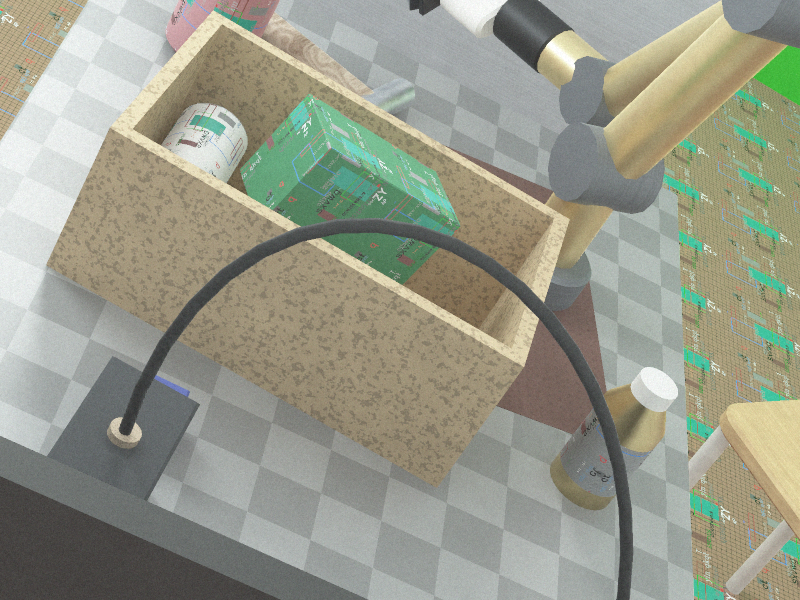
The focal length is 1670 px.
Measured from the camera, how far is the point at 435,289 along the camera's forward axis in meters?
1.27

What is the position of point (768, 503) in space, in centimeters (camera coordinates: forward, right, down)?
(305.3, 67.4, 37.2)

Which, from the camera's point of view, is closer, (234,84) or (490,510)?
(490,510)

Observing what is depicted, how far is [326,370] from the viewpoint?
1.09 m

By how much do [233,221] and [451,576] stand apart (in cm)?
26.6

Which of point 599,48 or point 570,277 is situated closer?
point 570,277

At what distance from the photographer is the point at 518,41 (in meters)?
1.48

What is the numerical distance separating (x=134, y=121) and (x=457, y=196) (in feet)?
0.89

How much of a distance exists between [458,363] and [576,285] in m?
0.29

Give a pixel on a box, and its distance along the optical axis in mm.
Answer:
[349, 184], 1083 mm

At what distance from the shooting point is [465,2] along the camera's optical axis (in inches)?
59.20

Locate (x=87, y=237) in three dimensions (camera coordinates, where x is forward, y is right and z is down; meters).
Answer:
(1.085, -0.203, -0.041)

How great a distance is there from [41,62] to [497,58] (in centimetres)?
145.4

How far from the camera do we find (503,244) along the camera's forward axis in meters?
1.24

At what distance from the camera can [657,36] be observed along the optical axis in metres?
1.73

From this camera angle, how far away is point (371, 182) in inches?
42.79

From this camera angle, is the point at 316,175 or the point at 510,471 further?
the point at 510,471

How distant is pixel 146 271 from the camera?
108.8 centimetres
